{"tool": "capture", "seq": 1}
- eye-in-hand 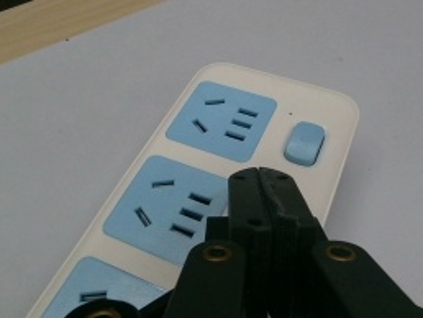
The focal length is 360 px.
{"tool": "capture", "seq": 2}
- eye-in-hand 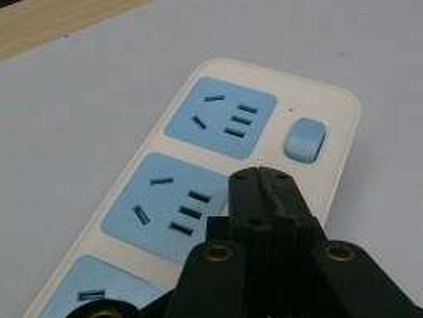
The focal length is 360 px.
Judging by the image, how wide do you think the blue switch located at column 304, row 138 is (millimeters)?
approx. 12 mm
